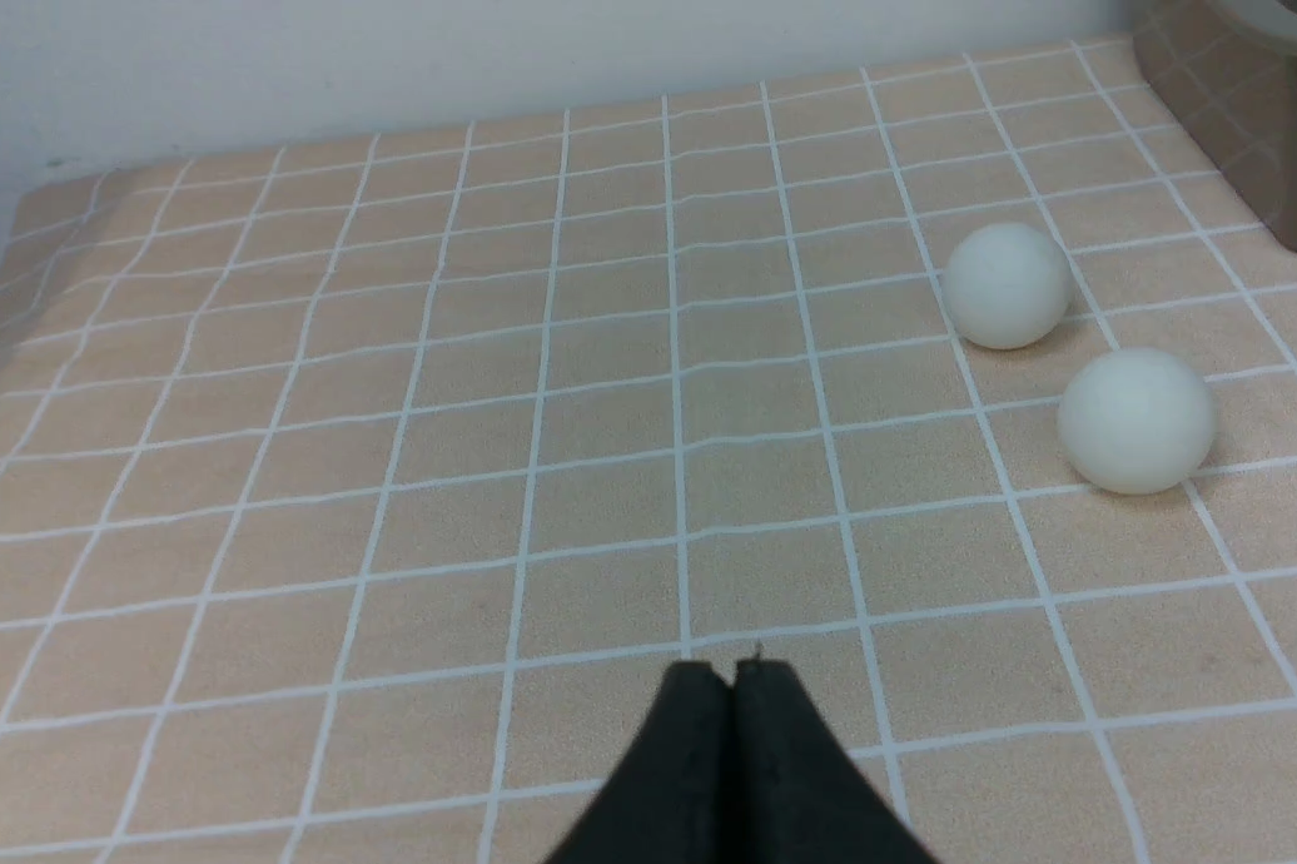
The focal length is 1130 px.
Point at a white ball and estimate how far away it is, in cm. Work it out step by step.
Location: (1138, 398)
Opposite edges: (1137, 348), (1137, 493)
Apparent size = 493 - 348 = 145 px
Real size ≈ 3.9 cm
Depth = focal length × real size / apparent size = 1130 × 3.9 / 145 = 30.4 cm
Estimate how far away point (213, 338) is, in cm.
44.1
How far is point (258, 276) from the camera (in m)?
0.472
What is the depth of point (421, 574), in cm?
33.2
